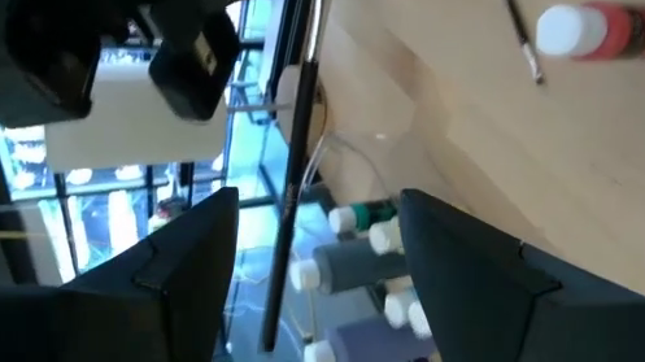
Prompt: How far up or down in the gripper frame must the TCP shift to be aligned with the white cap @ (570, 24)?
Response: Estimate: 34 millimetres up.

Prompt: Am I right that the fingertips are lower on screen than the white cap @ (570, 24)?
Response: Yes.

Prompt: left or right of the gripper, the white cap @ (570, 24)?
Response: My answer: right.

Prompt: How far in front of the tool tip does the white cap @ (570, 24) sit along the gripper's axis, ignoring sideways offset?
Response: About 129 millimetres along the axis.

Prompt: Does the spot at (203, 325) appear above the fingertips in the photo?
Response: No.

